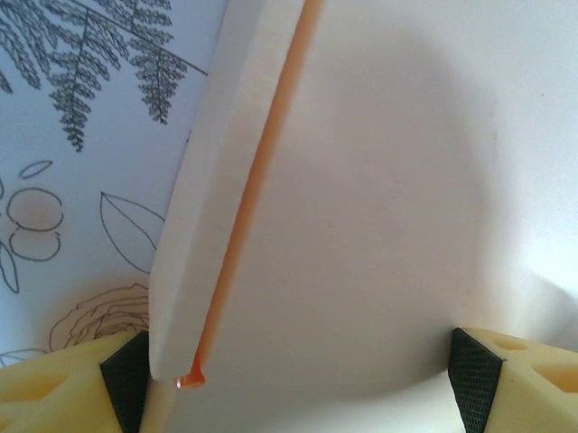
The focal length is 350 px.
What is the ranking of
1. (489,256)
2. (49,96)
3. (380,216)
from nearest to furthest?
(49,96) < (380,216) < (489,256)

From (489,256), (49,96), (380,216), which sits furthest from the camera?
(489,256)

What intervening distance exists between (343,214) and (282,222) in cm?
1.7

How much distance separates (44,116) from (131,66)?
0.021 meters

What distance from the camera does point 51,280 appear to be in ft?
0.276

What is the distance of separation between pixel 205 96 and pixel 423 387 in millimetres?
108

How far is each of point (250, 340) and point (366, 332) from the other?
3.5 centimetres

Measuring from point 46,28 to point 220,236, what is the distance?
55 millimetres

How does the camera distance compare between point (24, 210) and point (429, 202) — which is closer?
point (24, 210)

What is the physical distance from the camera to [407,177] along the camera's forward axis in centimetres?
10.1

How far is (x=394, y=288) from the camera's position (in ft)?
0.340

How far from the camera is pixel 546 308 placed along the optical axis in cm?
13.9

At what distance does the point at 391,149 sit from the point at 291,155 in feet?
0.097

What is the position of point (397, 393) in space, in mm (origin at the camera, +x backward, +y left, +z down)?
(-110, -33, 56)

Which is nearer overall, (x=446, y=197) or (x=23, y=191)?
(x=23, y=191)

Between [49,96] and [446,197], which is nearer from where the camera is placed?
[49,96]

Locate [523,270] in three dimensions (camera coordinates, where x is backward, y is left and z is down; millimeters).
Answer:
(-129, -85, 20)

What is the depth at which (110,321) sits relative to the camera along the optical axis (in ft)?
0.305

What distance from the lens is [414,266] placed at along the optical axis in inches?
4.17

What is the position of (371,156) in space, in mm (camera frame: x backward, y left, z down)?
(-95, -22, -16)

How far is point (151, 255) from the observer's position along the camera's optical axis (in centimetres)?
9.2

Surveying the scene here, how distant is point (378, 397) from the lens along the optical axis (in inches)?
4.24

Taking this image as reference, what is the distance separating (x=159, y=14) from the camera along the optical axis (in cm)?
7.8
